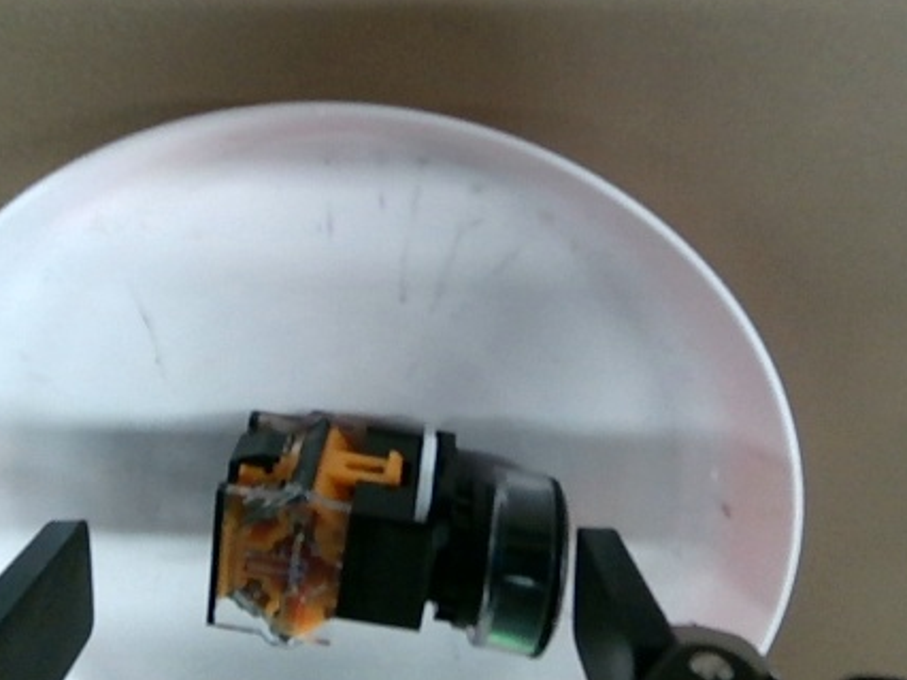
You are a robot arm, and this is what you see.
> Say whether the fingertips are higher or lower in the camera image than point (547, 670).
higher
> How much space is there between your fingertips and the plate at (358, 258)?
58 millimetres
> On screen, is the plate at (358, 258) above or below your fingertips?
above
